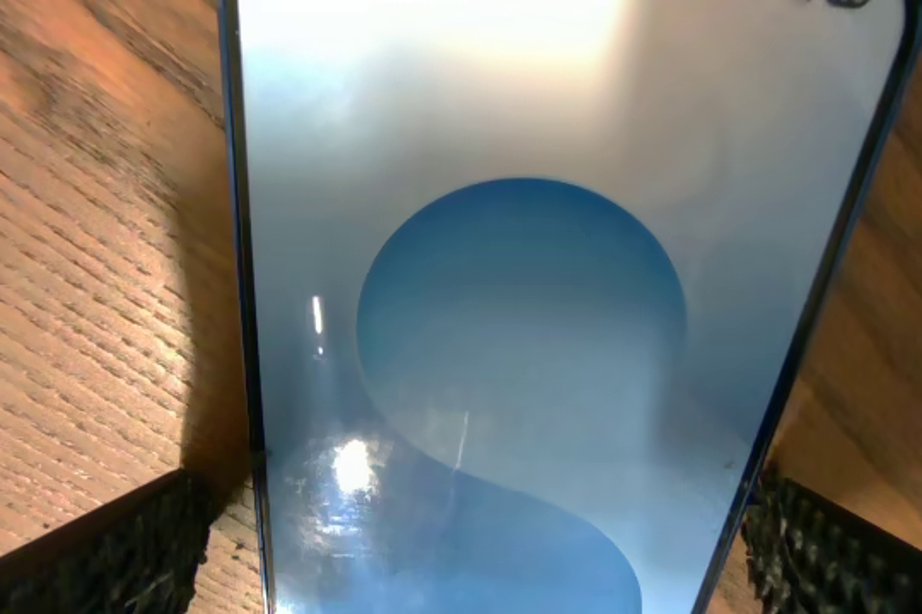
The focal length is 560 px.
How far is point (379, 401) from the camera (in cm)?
8.1
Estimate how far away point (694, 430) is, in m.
0.084
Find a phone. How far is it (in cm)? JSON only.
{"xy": [552, 179], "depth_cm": 7.0}
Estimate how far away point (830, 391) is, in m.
0.087
